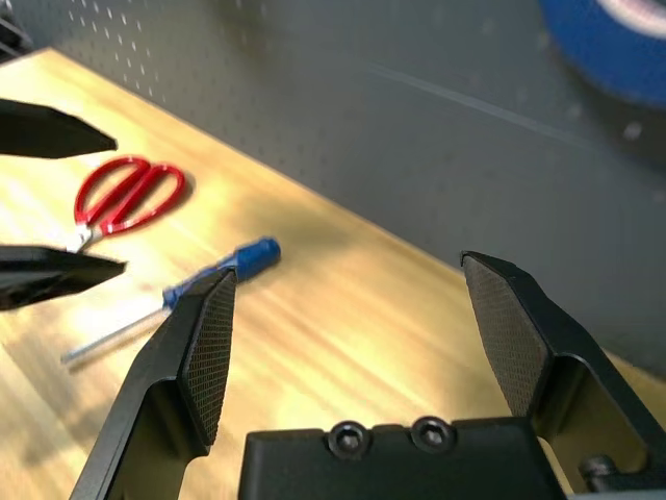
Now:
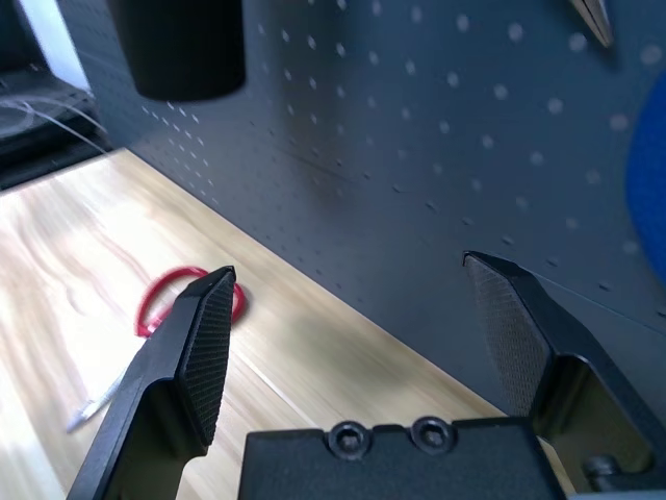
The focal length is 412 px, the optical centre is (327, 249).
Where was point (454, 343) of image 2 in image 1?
[392, 196]
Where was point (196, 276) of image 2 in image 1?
[137, 167]
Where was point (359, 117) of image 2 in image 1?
out of view
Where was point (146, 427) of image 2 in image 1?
on the gripper
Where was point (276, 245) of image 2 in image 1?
[216, 128]
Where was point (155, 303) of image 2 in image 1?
[93, 191]
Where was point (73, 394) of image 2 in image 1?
hidden
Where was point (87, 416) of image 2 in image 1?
hidden
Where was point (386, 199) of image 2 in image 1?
[310, 43]
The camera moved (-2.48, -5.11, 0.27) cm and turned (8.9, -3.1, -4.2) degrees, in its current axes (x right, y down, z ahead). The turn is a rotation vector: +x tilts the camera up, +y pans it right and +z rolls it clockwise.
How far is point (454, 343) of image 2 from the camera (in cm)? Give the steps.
Same point in image 1: (392, 196)
Lens distortion: small
Without the rotation = (392, 196) rotated by (-8.9, 3.1, 4.2) degrees = (416, 266)
Parallax in y = 266 - 343 = -77 px
Pixels from centre = 266 - 249 = 17 px
Depth = (focal length * move down - pixels from centre * move ahead) / parallax = (412 * (-5.11) - 17 * 0.27) / (-77) = (-2105.32 - 4.59) / (-77) = -2109.91 / (-77) = 27.4 cm
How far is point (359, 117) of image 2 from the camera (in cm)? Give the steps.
Same point in image 1: out of view, so can't triangulate
Depth by eye ≈ 23.3 cm
